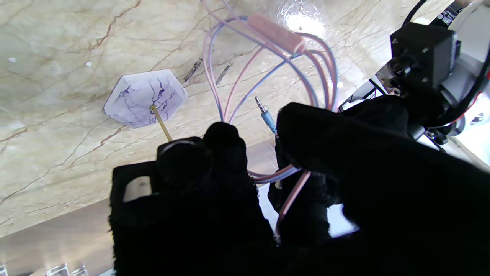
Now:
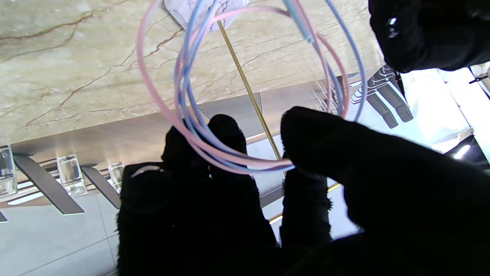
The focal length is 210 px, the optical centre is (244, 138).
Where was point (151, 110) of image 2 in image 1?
[101, 197]
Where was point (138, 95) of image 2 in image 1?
[84, 186]
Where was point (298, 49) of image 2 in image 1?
[246, 119]
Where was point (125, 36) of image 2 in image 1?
[65, 140]
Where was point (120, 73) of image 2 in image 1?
[61, 171]
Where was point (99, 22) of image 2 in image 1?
[34, 134]
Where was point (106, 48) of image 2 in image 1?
[43, 153]
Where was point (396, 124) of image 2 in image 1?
hidden
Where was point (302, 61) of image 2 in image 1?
[252, 127]
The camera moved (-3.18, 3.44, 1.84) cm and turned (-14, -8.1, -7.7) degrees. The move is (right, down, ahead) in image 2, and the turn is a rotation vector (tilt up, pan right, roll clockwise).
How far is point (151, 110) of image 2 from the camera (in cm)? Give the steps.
Same point in image 1: (101, 197)
Lens distortion: small
With the camera's turn undone = (101, 197) rotated by (14, 8.1, 7.7) degrees = (141, 126)
Disparity in y = 126 − 110 = 16 px
Pixels from centre = 126 − 138 = -12 px
Depth = (focal length × move down − pixels from centre × move ahead) / disparity = (210 × 3.44 − (-12) × 1.84) / 16 = (722.4 − (-22.08)) / 16 = 744.48 / 16 = 46.5 cm
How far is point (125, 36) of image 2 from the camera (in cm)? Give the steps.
Same point in image 1: (65, 140)
Lens distortion: small
With the camera's turn undone = (65, 140) rotated by (14, 8.1, 7.7) degrees = (110, 69)
Disparity in y = 69 − 36 = 33 px
Pixels from centre = 69 − 138 = -69 px
Depth = (focal length × move down − pixels from centre × move ahead) / disparity = (210 × 3.44 − (-69) × 1.84) / 33 = (722.4 − (-126.96)) / 33 = 849.36 / 33 = 25.7 cm
